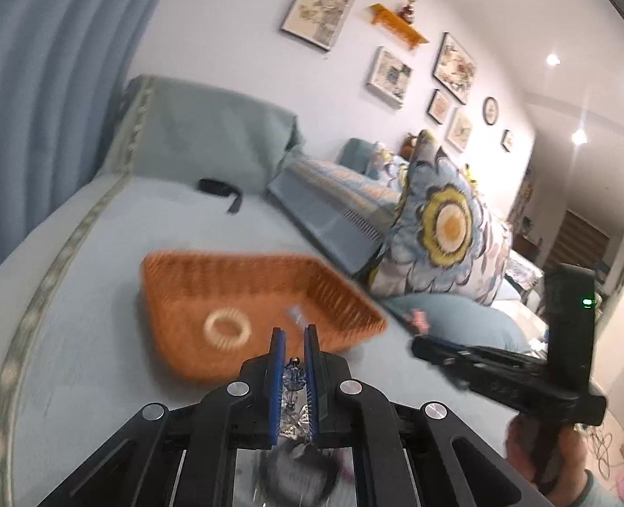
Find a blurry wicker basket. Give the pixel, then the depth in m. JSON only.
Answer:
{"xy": [261, 312], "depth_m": 0.365}

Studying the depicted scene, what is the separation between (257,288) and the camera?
1.303ft

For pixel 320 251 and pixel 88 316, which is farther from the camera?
pixel 320 251

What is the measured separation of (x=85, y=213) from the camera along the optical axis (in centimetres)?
45.7

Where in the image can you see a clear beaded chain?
(292, 381)

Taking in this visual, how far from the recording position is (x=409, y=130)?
1644 millimetres

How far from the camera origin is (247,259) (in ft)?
1.256

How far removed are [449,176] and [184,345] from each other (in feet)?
1.886

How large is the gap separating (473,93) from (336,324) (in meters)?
2.382

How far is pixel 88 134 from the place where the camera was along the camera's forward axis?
675 mm

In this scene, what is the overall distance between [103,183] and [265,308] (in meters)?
0.781

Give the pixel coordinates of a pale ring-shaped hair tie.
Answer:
[227,330]

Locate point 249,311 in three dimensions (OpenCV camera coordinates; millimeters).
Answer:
(-84, 78, 357)

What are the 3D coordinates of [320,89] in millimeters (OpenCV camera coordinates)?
(60, -884, 1288)

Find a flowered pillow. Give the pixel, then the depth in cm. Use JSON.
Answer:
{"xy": [443, 223], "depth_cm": 53.0}

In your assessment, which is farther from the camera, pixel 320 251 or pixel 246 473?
pixel 320 251

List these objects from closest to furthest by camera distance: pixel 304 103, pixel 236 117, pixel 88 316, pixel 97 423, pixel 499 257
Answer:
1. pixel 97 423
2. pixel 88 316
3. pixel 499 257
4. pixel 236 117
5. pixel 304 103

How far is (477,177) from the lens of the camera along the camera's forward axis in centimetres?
218.7

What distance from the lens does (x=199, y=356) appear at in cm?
25.1

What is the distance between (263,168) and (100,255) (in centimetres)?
90.9

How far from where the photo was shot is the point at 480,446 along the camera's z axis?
4.9cm
